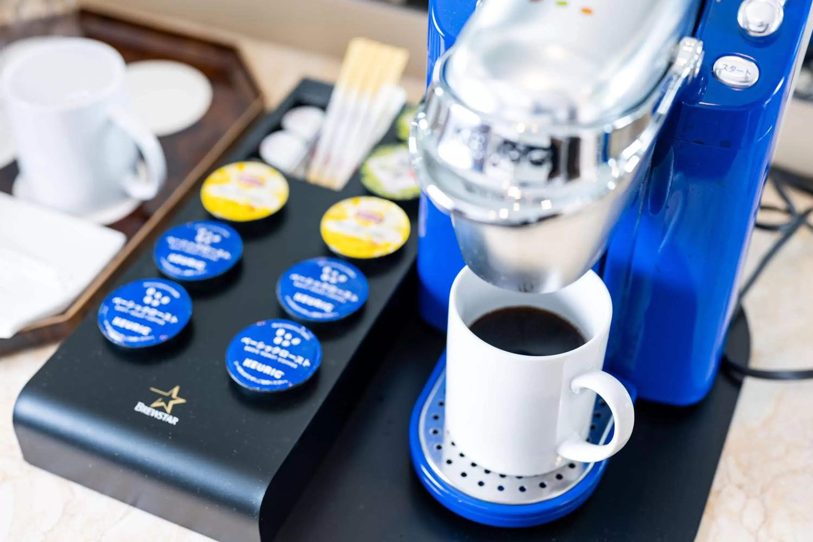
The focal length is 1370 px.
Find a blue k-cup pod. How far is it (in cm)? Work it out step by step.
Location: (273, 356)
Edges: (226, 363), (321, 348)
Span in the image = √((321 - 226)² + (363 - 348)²) = 96 px
Actual span ≈ 5.2 cm
Depth = focal length × actual span / span in the image = 1370 × 5.2 / 96 = 74.2 cm
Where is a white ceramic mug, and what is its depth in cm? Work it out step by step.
Location: (531, 387)
Edges: (467, 268), (560, 465)
Span in the image = √((560 - 467)² + (465 - 268)²) = 218 px
Actual span ≈ 10.8 cm
Depth = focal length × actual span / span in the image = 1370 × 10.8 / 218 = 67.9 cm
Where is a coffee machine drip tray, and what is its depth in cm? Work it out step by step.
Location: (491, 484)
Edges: (410, 445), (589, 496)
Span in the image = √((589 - 410)² + (496 - 445)²) = 186 px
Actual span ≈ 9.7 cm
Depth = focal length × actual span / span in the image = 1370 × 9.7 / 186 = 71.4 cm
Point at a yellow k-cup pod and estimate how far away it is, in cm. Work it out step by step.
Location: (244, 192)
Edges: (201, 195), (287, 188)
Span in the image = √((287 - 201)² + (195 - 188)²) = 86 px
Actual span ≈ 5.3 cm
Depth = focal length × actual span / span in the image = 1370 × 5.3 / 86 = 84.4 cm
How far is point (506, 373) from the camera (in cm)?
65.9
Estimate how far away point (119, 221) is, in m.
0.879
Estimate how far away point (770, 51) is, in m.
0.647
